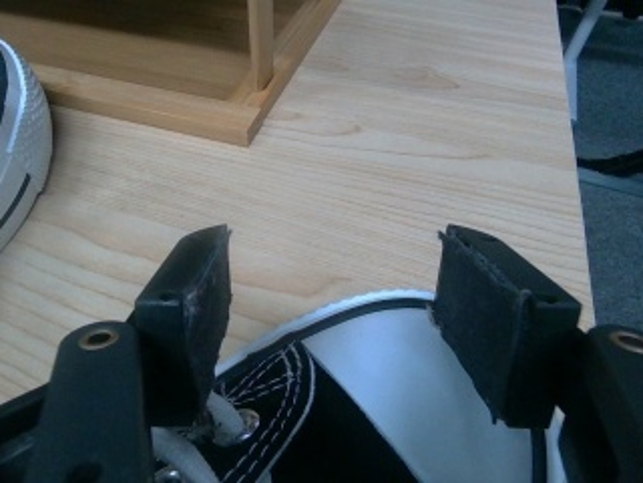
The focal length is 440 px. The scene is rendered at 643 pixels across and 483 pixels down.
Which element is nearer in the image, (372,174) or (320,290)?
(320,290)

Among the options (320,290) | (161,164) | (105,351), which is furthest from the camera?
(161,164)

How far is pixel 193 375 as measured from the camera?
0.07m

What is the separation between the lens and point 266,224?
185 mm

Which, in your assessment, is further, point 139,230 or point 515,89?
point 515,89

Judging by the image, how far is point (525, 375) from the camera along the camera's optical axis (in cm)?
7.6

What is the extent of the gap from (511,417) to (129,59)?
0.27m

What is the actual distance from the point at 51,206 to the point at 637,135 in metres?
1.42

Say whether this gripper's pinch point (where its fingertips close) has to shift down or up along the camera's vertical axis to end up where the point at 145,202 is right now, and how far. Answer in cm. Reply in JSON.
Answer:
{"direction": "up", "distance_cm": 2.4}

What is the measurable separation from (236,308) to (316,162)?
0.09m

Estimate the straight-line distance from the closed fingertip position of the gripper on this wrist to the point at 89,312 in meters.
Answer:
0.10

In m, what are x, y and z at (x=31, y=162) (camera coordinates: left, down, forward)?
(0.124, -0.034, 0.176)

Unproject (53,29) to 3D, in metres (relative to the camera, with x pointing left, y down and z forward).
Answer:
(0.180, -0.142, 0.278)

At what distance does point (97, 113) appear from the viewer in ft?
0.74

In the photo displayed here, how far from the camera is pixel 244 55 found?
26.6cm

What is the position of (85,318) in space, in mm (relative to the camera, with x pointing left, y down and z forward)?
(84, 28, 150)

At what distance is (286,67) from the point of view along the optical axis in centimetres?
25.7

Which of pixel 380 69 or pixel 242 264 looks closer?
pixel 242 264

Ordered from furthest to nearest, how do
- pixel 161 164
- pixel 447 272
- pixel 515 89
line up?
1. pixel 515 89
2. pixel 161 164
3. pixel 447 272

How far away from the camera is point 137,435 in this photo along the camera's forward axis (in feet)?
0.16

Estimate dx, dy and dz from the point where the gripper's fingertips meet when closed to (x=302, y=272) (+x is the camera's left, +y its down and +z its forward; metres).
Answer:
(0.008, 0.006, 0.058)

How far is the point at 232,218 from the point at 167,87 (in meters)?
0.10

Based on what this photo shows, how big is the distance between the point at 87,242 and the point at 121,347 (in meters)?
0.13

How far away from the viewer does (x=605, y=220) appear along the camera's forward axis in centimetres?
103.0

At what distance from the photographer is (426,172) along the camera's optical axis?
21.4cm

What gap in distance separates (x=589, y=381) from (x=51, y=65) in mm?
299

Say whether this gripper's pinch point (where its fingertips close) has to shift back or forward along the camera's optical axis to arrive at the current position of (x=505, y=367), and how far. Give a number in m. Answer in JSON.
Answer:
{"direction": "back", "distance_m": 0.036}
